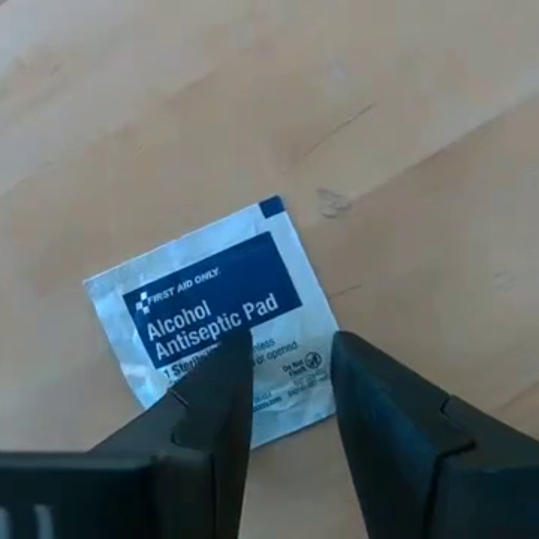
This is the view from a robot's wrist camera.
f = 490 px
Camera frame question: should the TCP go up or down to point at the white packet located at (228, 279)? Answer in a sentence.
To line up on the white packet, the camera view shows the gripper should go up.
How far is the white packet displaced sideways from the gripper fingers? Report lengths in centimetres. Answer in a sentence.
The arm's lateral step to align the jaws with the white packet is 1.7 cm to the left.
